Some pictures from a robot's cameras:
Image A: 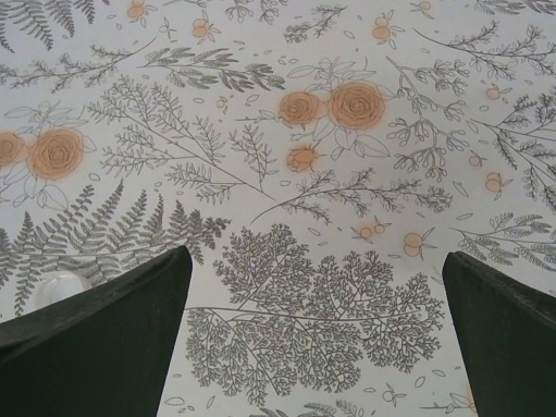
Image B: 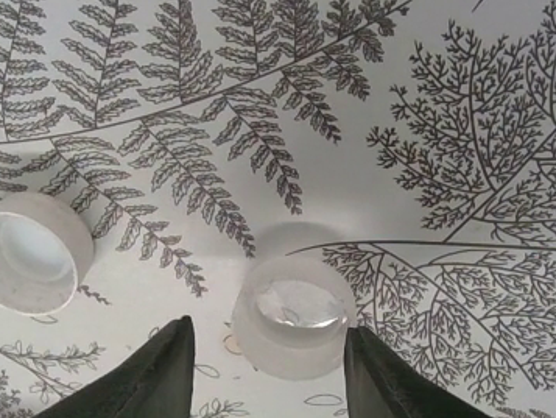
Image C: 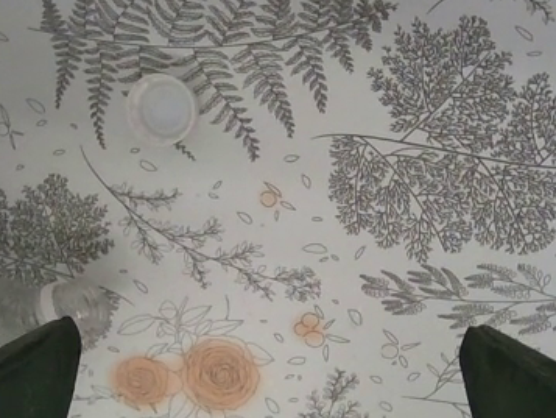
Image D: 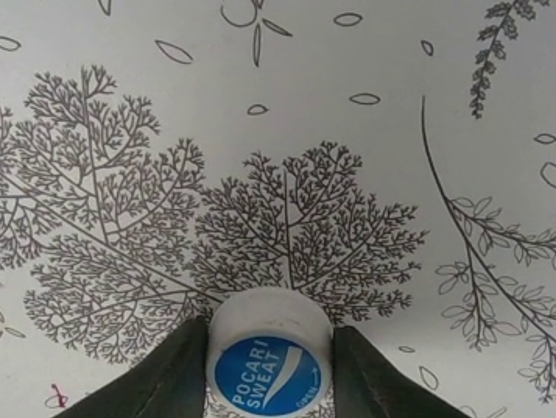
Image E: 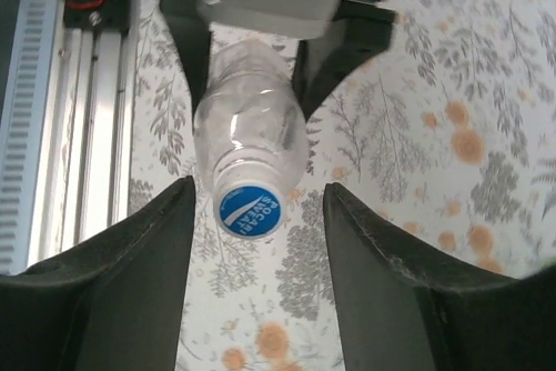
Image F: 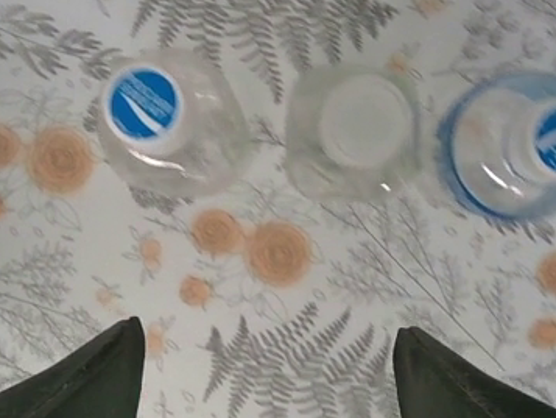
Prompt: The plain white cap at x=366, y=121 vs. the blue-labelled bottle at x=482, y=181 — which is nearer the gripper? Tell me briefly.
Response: Pretty sure it's the plain white cap.

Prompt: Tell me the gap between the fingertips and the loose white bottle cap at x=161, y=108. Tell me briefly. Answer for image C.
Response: About 160 millimetres.

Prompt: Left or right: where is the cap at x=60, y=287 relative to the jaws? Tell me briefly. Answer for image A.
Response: Going by the photo, left.

